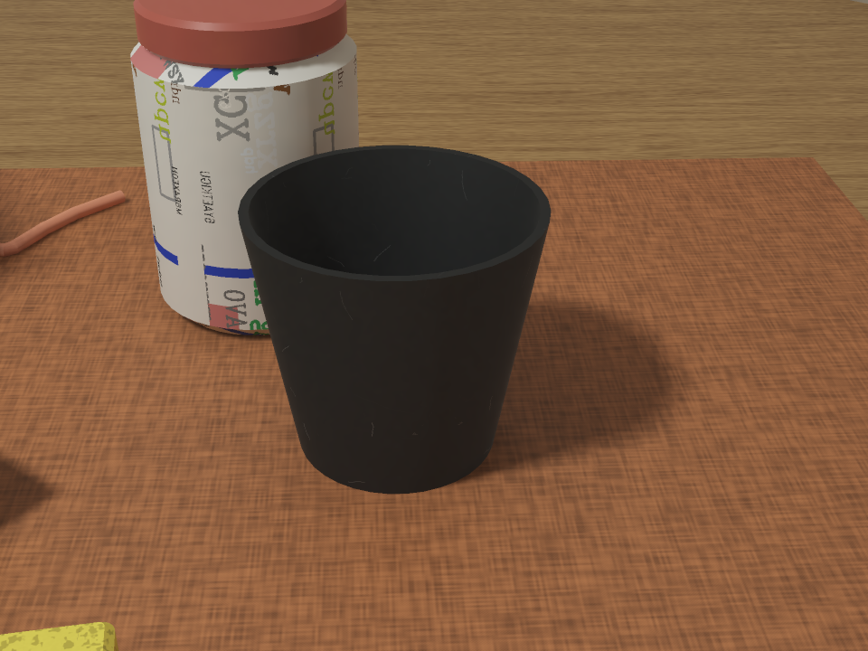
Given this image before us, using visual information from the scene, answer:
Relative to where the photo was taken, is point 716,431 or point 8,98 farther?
point 8,98

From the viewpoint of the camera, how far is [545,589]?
0.32 metres

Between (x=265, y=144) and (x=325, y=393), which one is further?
(x=265, y=144)

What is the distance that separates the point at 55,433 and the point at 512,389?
154mm

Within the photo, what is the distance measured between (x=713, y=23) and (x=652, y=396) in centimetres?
282.9

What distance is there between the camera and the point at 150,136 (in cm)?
40.3

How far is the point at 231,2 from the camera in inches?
15.49

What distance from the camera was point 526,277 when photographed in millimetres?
329

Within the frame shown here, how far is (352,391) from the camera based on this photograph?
0.33 meters

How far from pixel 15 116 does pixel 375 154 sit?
2251 mm

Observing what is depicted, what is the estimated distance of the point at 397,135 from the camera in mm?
2357

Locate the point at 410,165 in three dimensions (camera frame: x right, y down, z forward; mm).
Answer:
(-8, -52, 380)

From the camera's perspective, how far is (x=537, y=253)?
0.33 metres

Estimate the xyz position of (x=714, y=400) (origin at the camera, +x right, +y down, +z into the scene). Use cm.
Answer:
(9.7, 2.6, 40.2)

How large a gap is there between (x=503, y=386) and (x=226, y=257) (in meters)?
0.12

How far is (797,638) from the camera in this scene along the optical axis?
1.011ft

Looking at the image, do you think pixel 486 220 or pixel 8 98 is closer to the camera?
pixel 486 220

